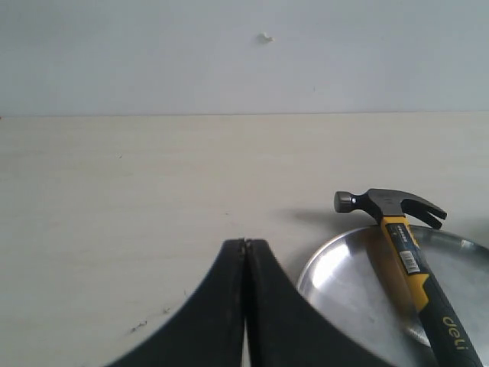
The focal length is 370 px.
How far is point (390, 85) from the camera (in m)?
0.612
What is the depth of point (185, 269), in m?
0.359
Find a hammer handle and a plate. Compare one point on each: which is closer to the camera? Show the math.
Hammer handle: at (452, 347), depth ≈ 28.0 cm
Plate: at (369, 306), depth ≈ 33.8 cm
Depths: 28.0 < 33.8
Closer: hammer handle
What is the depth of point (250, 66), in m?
0.560
